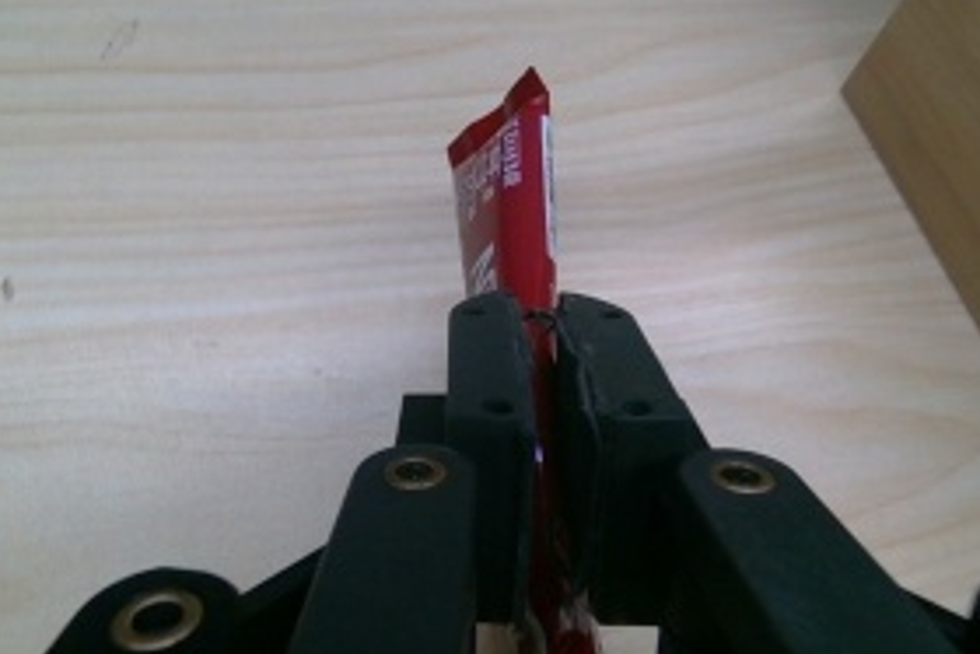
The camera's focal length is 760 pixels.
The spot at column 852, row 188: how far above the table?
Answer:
Its height is 0.000 m.
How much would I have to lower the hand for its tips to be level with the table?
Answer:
I'd estimate 0.046 m.
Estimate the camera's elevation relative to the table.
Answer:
It's 0.146 m up.
